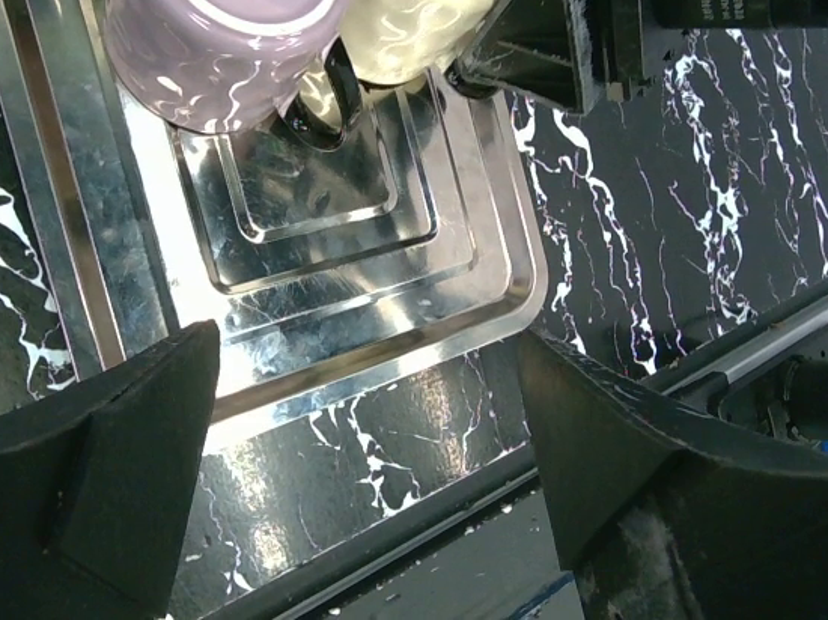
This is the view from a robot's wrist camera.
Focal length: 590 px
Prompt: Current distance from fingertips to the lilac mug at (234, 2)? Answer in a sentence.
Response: The distance separating the lilac mug at (234, 2) from the fingertips is 13.1cm.

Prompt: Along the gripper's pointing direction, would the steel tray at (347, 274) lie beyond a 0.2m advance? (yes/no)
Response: no

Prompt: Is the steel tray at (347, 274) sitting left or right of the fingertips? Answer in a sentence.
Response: The lateral correction needed for the steel tray at (347, 274) is to the left.

